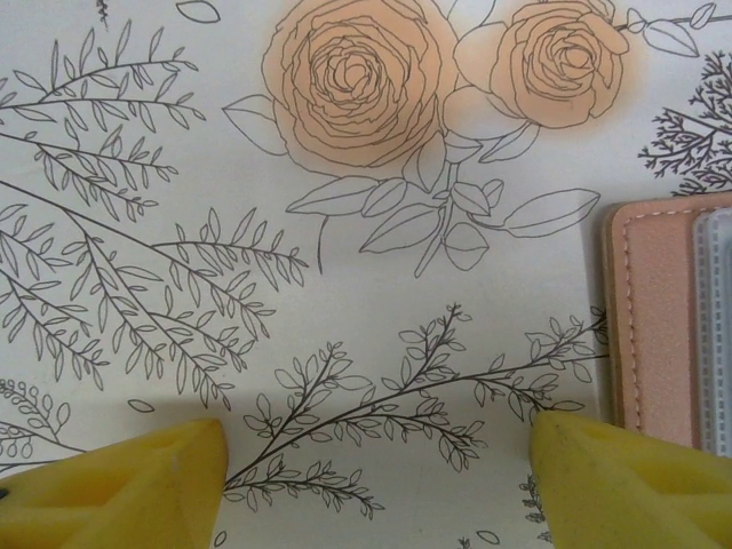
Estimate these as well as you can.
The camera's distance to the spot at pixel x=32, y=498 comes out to 6 centimetres.
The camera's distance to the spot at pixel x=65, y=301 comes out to 10 centimetres.
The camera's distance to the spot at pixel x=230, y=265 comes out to 9 centimetres.
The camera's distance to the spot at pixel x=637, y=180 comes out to 9 centimetres.
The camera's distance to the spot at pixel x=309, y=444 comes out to 10 centimetres.
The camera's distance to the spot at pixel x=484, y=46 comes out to 9 centimetres.
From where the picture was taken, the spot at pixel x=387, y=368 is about 9 centimetres away.
